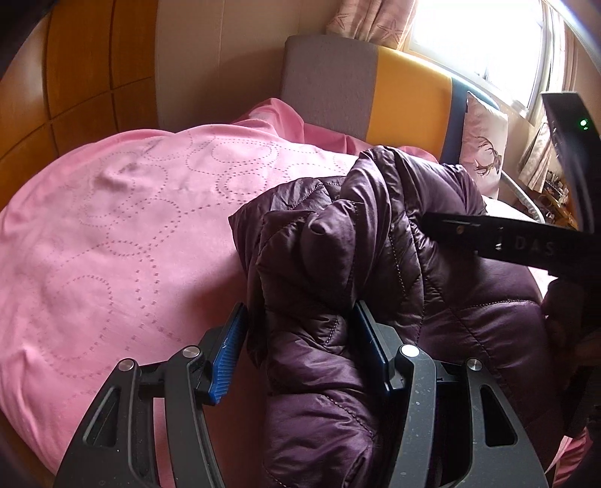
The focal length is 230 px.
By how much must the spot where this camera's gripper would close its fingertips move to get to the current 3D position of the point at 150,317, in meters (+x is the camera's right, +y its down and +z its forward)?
(-0.112, 0.013, 0.011)

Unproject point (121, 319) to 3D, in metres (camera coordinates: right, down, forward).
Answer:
(-0.138, 0.051, 0.134)

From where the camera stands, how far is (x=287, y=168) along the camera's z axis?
31.6 cm

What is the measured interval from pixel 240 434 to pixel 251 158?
0.340 meters

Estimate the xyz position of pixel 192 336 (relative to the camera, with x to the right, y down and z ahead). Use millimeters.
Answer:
(-74, 57, 139)

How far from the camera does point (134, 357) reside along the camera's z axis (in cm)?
11.7

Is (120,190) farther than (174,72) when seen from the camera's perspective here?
No

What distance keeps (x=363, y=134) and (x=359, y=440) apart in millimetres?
1022

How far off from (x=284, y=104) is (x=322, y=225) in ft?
2.818

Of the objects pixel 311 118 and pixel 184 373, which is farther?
pixel 311 118

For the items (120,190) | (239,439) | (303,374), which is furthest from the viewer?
(120,190)

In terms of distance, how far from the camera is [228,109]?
110.9cm

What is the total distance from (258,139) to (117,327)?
0.379 metres

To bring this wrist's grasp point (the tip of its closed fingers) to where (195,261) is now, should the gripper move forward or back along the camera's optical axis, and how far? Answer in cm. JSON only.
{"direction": "forward", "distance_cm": 5.5}

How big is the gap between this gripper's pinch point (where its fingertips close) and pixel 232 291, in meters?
0.066

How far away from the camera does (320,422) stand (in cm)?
6.9

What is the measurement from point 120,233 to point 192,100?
134.2 centimetres

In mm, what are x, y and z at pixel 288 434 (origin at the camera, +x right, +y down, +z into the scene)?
(-5, 68, 67)

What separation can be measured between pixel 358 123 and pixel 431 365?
39.40 inches

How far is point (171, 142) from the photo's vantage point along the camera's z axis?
360 millimetres

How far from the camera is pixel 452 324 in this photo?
106 millimetres

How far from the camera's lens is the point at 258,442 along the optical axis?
10.7cm

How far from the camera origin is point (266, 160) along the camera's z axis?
0.326 metres

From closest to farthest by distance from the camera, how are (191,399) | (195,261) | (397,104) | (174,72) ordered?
1. (191,399)
2. (195,261)
3. (397,104)
4. (174,72)

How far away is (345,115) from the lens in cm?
83.7

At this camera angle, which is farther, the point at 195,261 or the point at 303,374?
the point at 195,261

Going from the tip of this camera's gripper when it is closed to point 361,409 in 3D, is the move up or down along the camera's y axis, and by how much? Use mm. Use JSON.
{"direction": "down", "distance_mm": 26}
